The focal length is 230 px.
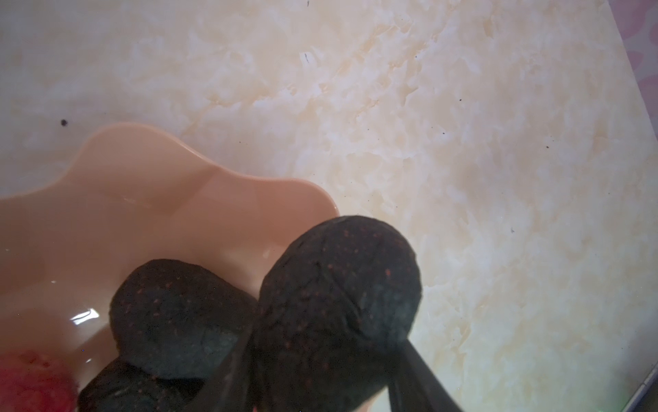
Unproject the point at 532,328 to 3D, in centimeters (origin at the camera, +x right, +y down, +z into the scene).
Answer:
(23.1, 12.6, 25.1)

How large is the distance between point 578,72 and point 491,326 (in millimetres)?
325

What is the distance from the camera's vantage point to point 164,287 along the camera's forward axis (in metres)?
0.122

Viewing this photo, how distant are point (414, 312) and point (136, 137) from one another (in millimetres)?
137

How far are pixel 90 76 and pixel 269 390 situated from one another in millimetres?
221

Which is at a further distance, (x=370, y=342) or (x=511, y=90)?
(x=511, y=90)

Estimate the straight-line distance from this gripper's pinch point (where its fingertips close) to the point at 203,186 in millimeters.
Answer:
99

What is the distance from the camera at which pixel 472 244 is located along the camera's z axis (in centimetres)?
23.7

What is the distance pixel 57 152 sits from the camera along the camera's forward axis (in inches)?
6.05

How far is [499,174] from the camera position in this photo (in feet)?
0.829

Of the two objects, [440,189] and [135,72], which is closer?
[135,72]

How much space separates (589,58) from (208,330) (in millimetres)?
517

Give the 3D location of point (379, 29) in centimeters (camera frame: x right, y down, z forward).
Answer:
(5.7, -16.1, 22.5)

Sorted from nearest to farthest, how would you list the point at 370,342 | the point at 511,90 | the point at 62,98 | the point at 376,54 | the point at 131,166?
the point at 370,342 < the point at 131,166 < the point at 62,98 < the point at 376,54 < the point at 511,90

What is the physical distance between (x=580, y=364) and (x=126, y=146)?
0.466 m

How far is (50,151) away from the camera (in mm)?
153

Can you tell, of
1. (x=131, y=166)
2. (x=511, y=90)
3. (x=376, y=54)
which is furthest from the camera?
(x=511, y=90)

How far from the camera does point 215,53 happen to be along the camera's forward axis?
0.184 metres

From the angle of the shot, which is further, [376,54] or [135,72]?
[376,54]

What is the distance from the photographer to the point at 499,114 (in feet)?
0.848

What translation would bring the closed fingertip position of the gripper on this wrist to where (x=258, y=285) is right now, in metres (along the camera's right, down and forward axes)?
(-0.045, 0.003, 0.074)

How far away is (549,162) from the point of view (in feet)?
0.899

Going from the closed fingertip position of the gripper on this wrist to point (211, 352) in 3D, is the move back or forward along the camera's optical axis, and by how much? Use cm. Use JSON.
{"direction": "forward", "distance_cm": 3.0}

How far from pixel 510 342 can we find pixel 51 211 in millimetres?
380

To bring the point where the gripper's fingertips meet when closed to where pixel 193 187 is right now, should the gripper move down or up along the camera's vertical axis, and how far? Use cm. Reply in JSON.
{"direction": "up", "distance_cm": 6.1}

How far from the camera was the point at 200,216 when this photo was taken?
0.145 m

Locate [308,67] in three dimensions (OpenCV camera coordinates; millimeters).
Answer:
(-11, -114, 203)
